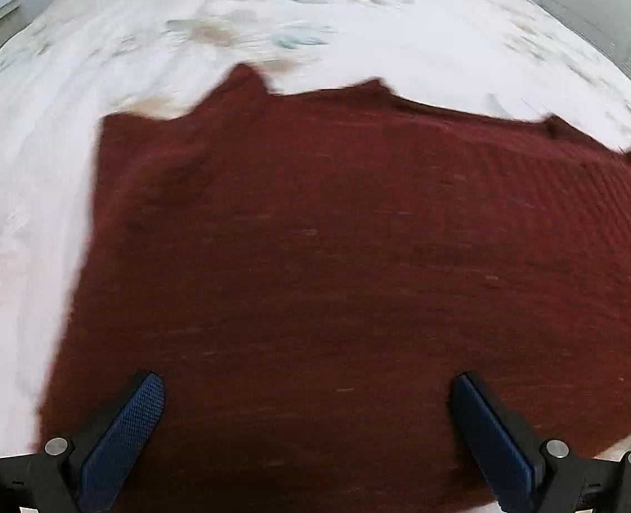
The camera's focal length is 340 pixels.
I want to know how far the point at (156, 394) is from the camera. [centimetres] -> 10.2 centimetres, roughly.
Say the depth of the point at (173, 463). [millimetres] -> Depth: 96 millimetres.
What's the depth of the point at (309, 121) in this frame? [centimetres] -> The point at (309, 121) sits about 19.0 centimetres away.
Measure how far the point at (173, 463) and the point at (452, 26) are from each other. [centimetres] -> Estimated: 56.3 centimetres.
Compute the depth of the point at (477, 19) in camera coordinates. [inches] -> The point at (477, 19) sits about 17.5 inches away.
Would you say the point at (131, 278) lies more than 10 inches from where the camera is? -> No.
